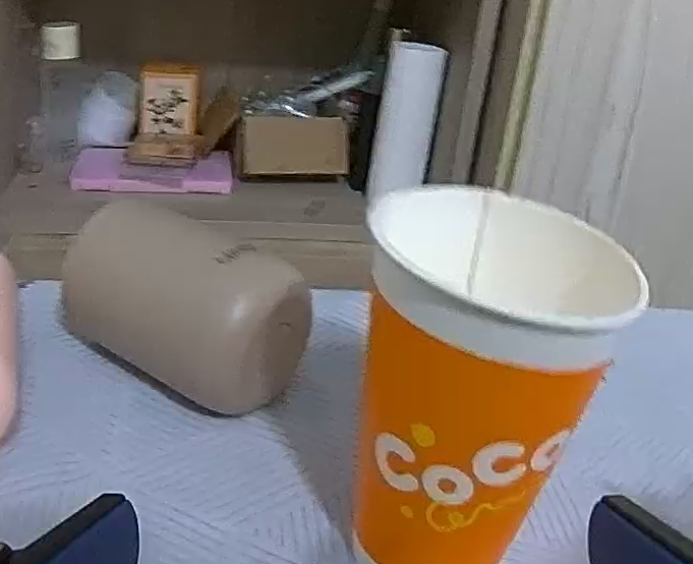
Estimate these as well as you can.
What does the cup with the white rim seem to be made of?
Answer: Paper or thin card
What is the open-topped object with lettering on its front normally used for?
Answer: It is normally used for holding a drink.
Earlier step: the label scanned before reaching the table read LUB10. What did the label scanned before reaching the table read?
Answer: The label read LUB10.
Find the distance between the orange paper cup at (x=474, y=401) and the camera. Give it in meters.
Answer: 0.206
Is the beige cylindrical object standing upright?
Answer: No, it is lying on its side.
